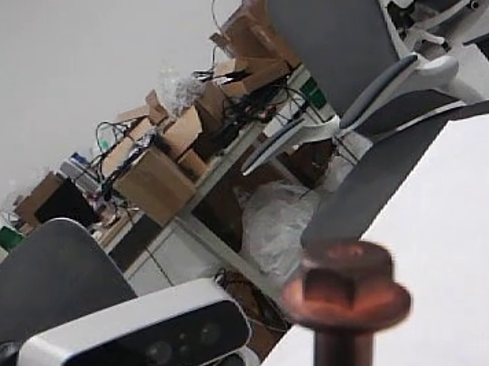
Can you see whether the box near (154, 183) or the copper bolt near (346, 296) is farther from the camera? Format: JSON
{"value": "box"}
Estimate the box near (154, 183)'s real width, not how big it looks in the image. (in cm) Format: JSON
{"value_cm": 19.3}
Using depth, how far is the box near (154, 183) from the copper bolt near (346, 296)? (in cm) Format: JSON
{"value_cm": 210.5}
